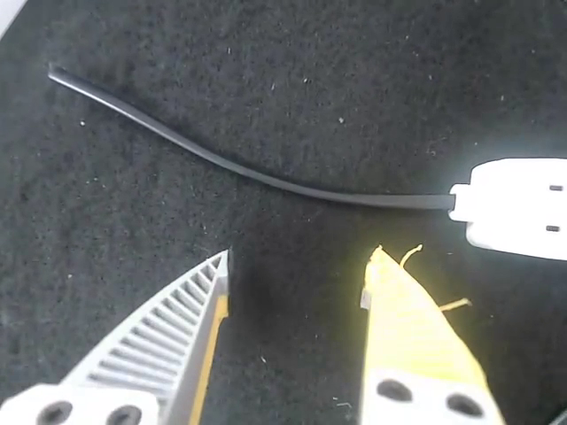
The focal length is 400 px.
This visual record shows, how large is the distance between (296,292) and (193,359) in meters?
0.054

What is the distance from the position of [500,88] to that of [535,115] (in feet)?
0.048

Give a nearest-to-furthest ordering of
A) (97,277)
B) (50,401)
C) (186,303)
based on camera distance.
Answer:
(50,401), (186,303), (97,277)

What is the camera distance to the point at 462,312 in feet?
0.438

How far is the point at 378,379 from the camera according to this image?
73 mm

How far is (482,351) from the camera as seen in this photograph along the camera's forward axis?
0.438 feet

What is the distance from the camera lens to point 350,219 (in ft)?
0.438

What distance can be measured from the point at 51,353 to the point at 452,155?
0.479 feet

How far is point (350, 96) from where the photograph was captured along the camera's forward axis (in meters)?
0.135

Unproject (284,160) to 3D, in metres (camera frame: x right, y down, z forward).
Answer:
(0.004, -0.015, 0.133)

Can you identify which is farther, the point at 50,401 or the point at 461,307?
the point at 461,307

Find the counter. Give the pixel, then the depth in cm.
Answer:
[266,88], 13.4 cm

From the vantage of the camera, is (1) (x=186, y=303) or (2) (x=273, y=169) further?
(2) (x=273, y=169)

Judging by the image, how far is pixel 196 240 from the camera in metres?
0.132

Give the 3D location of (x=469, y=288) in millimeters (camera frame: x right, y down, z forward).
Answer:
(65, 27, 134)

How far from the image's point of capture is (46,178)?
131 mm

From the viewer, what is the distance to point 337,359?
133mm

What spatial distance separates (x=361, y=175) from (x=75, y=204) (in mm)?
93
